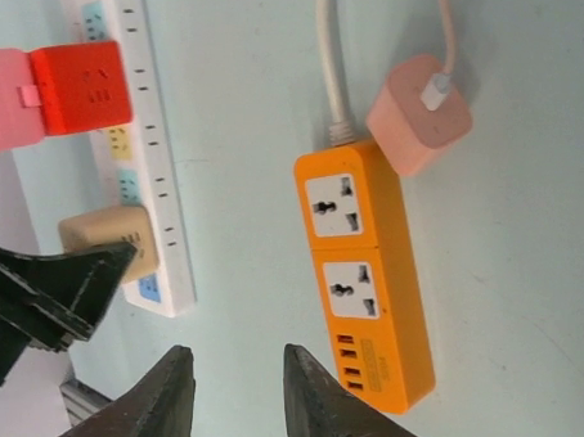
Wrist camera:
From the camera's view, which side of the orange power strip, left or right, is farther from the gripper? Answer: right
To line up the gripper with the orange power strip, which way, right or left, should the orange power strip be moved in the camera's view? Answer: left
